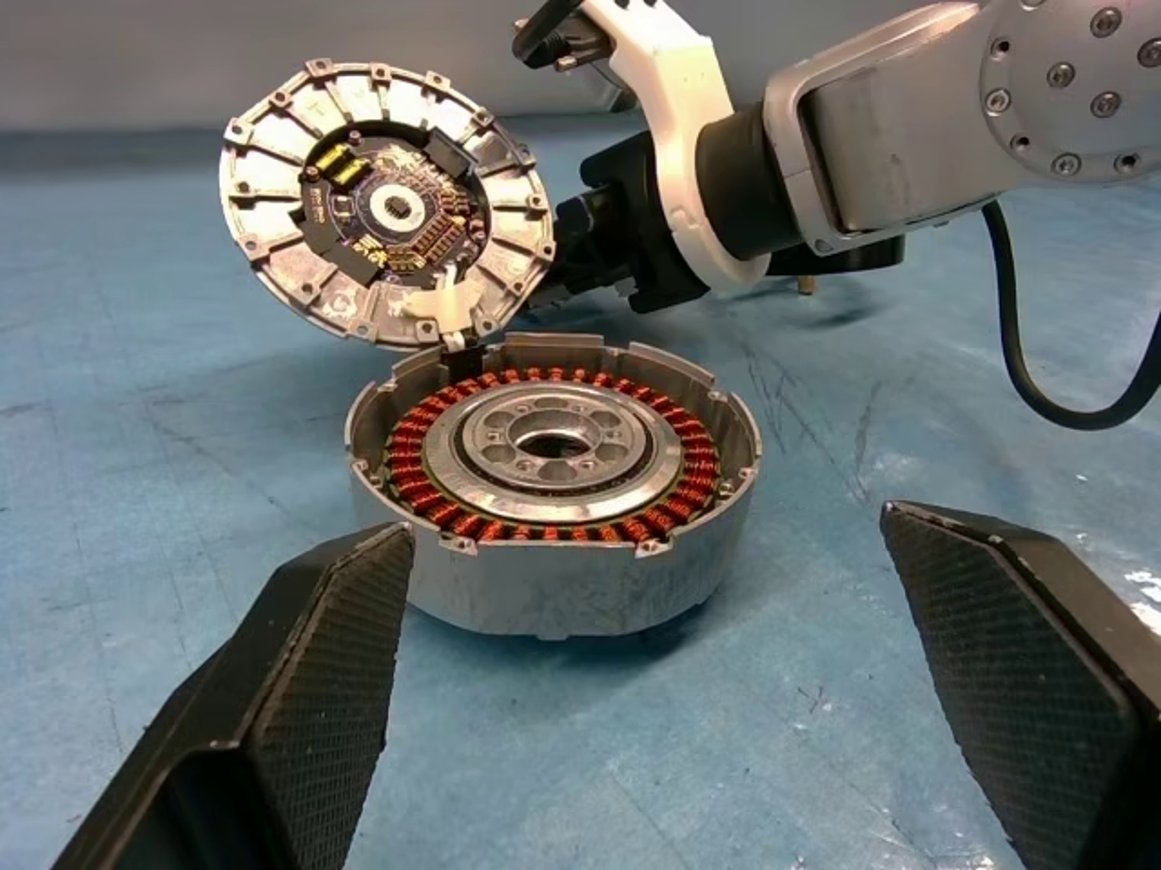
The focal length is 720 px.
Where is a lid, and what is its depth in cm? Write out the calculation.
Pixel: (385, 207)
Edges: (268, 96), (504, 321)
Apparent size = sqrt((504 - 268)^2 + (321 - 96)^2) = 326 px
Real size: about 8.5 cm
Distance from the camera = focal length * real size / apparent size = 720 * 8.5 / 326 = 18.8 cm
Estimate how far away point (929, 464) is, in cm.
23.2
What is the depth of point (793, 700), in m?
0.152
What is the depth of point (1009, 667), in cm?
7.5
